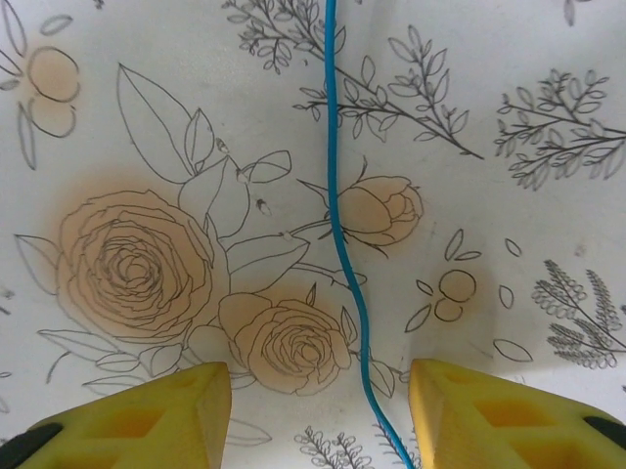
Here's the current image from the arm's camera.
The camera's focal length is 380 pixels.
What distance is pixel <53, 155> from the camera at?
approximately 8.1 centimetres
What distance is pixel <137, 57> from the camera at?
approximately 7.6 centimetres
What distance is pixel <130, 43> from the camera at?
approximately 7.5 centimetres
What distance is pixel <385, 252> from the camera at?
approximately 8.6 centimetres
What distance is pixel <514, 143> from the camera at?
approximately 7.9 centimetres
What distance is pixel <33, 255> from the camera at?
approximately 8.8 centimetres
